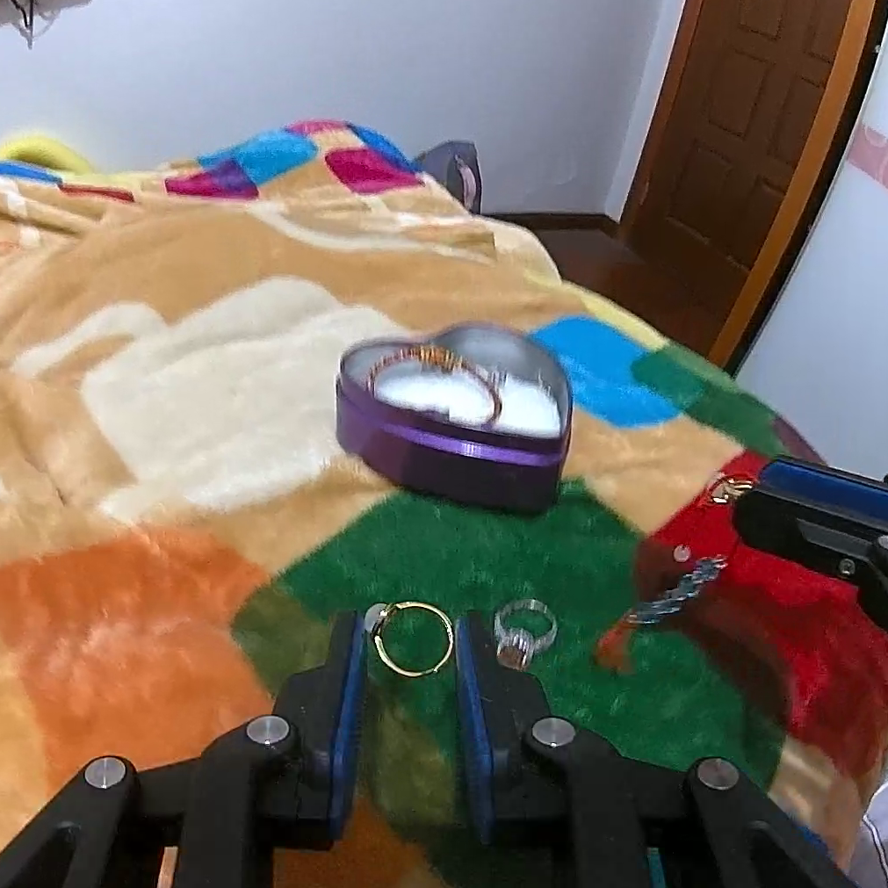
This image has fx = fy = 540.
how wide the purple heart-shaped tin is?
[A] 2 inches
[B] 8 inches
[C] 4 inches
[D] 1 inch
[C]
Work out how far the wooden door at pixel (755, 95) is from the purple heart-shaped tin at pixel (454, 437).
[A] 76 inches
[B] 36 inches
[A]
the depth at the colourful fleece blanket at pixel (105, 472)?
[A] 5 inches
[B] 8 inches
[B]
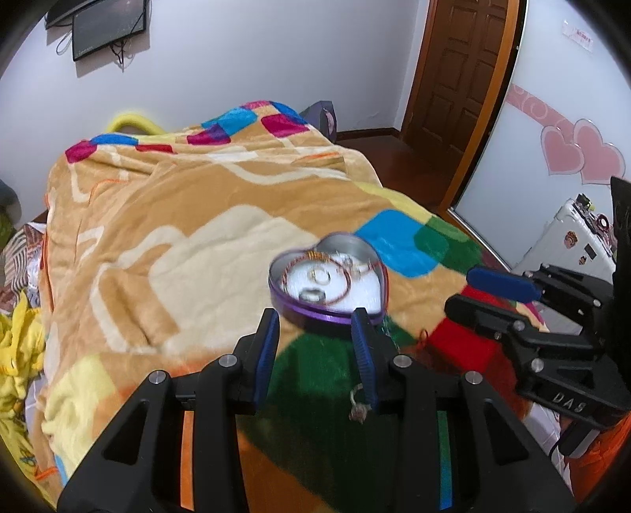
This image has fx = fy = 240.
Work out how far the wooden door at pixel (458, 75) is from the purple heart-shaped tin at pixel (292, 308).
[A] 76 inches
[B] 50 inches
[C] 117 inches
[A]
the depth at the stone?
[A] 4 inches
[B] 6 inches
[B]
